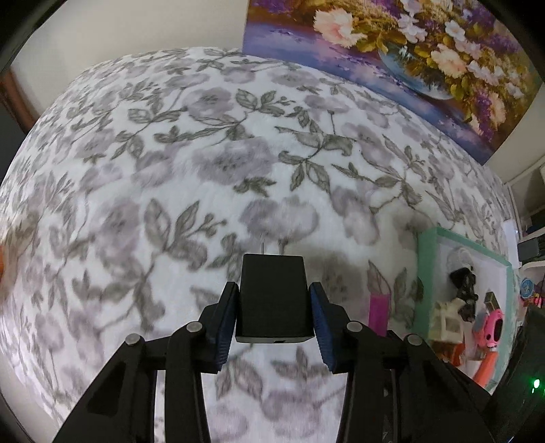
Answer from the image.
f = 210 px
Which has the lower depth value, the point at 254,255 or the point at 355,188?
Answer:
the point at 254,255
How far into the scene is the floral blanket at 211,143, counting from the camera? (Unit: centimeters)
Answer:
around 19.8 cm
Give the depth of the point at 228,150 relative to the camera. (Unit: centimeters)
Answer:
around 19.0 cm
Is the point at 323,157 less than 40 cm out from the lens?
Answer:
yes
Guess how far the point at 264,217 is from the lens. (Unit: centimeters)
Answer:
around 18.2 cm
